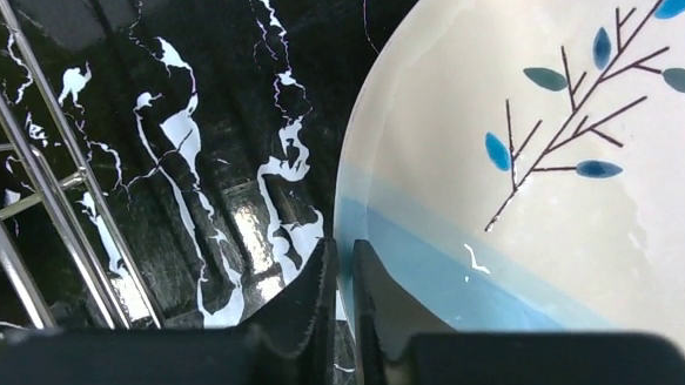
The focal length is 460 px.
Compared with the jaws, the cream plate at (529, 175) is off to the right.
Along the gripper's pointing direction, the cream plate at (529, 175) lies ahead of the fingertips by 1.5 cm.
